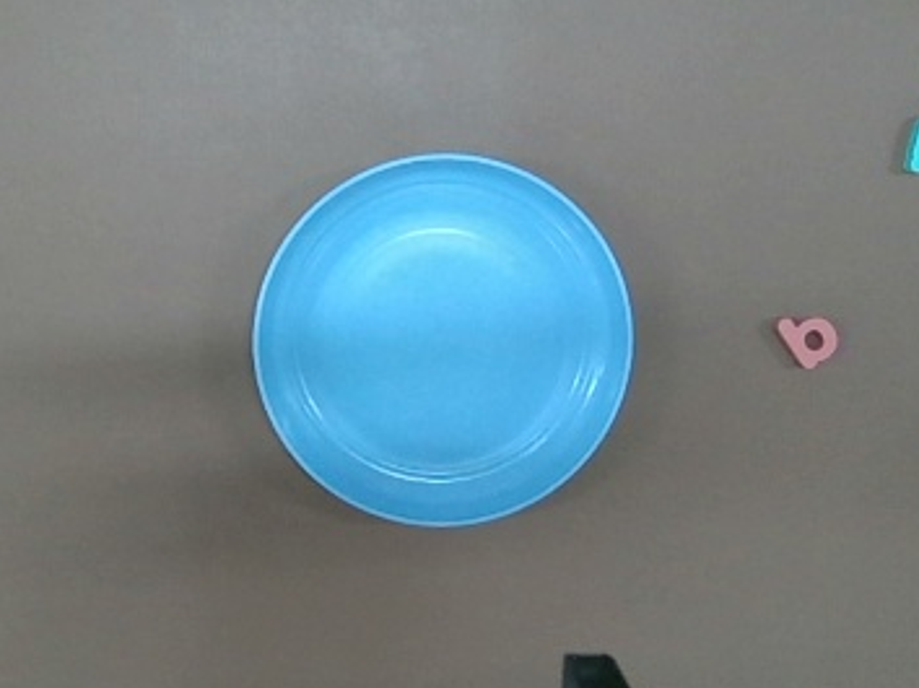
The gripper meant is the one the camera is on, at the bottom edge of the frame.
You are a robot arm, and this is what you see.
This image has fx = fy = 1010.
How much left-right adjustment before the fingers are lined up with the blue plate at (442, 312)?
69 millimeters to the right
How far should the end effector advance along its axis to be level with the blue plate at (442, 312)?
383 millimeters
